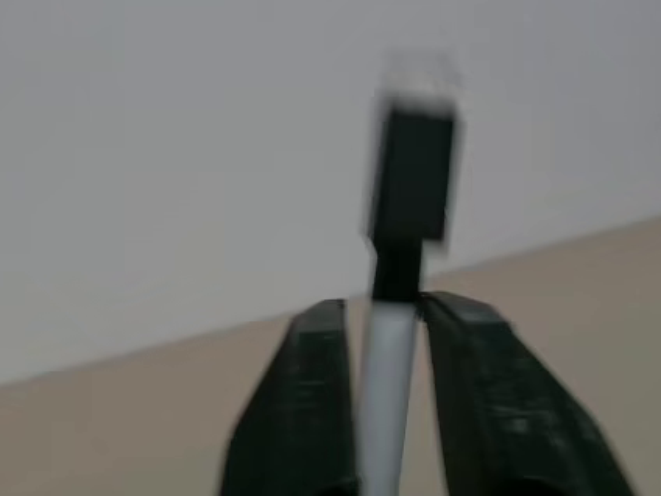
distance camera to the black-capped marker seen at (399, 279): 10.6cm
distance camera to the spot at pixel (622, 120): 65.8cm
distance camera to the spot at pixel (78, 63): 48.6cm
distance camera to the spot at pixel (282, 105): 54.2cm
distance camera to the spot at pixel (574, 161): 65.1cm
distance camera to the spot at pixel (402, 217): 10.4cm
